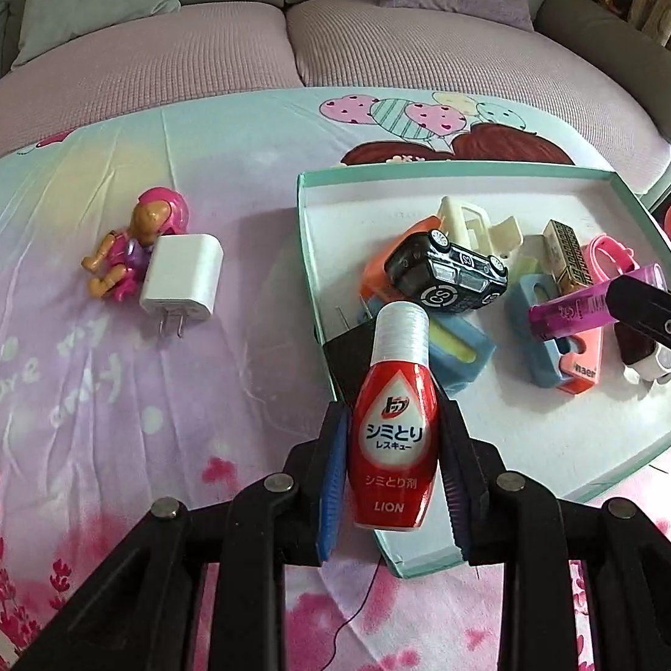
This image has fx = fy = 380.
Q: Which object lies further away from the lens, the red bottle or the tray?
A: tray
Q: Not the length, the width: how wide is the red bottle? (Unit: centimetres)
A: 2.6
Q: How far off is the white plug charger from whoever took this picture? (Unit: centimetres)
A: 18.3
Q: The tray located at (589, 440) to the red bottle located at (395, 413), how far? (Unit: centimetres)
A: 15.8
